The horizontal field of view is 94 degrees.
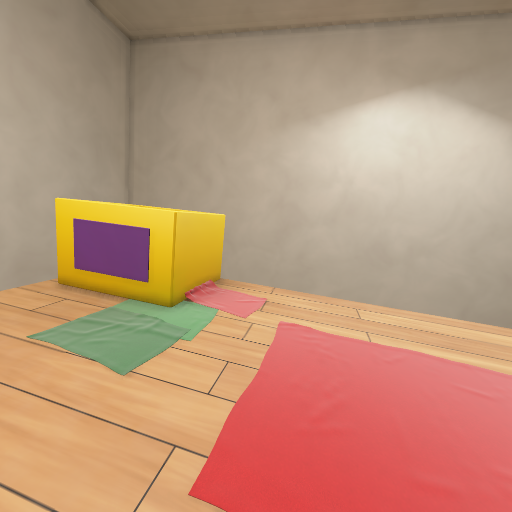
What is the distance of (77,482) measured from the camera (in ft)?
0.884

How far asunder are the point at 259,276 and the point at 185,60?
7.216ft

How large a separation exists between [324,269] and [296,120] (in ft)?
4.484

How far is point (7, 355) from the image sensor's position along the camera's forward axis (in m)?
0.461

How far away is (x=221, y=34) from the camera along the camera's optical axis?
2172 mm

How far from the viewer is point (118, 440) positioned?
1.054 feet

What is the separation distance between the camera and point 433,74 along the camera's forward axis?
1837 millimetres

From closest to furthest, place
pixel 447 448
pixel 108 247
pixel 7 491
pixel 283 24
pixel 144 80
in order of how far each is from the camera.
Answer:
pixel 7 491 → pixel 447 448 → pixel 108 247 → pixel 283 24 → pixel 144 80

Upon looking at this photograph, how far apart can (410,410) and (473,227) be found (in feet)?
7.048

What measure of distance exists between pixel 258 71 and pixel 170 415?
2.602 meters

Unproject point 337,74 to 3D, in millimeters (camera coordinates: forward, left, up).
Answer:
(1993, -680, 1515)

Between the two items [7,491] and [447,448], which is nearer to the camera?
[7,491]

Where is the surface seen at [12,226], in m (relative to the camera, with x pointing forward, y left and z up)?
(1.680, 1.712, 0.207)

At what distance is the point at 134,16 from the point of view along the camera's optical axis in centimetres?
207.9

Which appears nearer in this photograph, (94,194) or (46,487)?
(46,487)

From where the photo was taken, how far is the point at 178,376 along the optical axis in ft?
1.488

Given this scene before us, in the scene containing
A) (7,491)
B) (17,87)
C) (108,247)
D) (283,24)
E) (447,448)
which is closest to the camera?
(7,491)

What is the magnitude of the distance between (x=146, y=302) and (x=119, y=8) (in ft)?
8.778

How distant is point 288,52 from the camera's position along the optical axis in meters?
2.059

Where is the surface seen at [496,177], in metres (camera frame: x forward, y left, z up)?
(1.833, -1.845, 0.602)

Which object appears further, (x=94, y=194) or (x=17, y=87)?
(x=94, y=194)

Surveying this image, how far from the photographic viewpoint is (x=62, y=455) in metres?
0.296

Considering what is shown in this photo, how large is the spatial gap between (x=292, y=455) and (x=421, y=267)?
2.206 m
